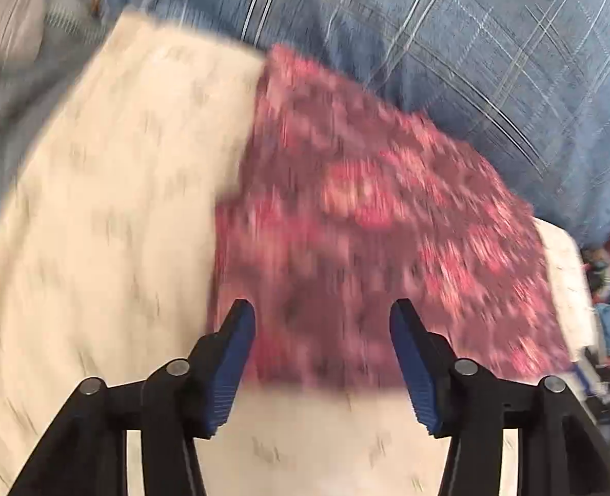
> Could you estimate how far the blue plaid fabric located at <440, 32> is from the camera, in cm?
22.7
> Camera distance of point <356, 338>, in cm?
14.3
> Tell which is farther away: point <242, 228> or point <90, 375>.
point <242, 228>
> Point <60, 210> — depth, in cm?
10.9
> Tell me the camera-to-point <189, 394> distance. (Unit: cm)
7.0
